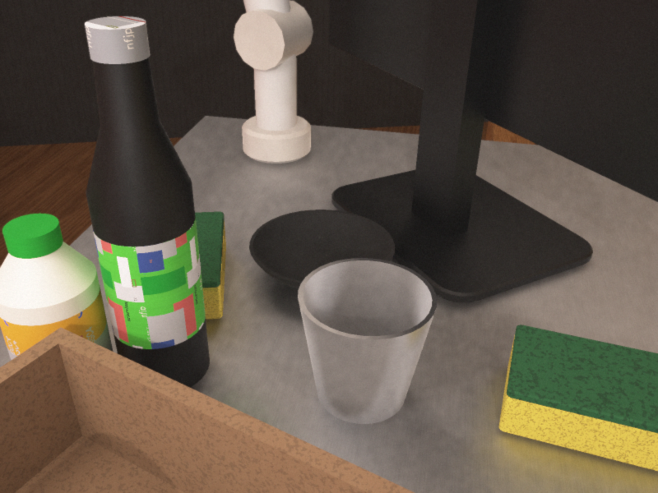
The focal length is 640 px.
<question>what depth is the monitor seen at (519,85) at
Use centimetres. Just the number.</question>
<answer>49.8</answer>
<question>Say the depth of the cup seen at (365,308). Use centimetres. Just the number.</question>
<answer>43.5</answer>
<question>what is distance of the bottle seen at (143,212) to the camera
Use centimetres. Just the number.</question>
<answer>35.3</answer>
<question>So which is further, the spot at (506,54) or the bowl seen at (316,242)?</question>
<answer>bowl seen at (316,242)</answer>
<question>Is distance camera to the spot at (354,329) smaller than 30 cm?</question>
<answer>No</answer>
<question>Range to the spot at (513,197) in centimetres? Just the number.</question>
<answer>65.9</answer>
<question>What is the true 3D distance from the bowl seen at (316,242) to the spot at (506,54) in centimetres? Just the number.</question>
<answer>22.5</answer>
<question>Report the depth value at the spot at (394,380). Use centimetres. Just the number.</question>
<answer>38.3</answer>
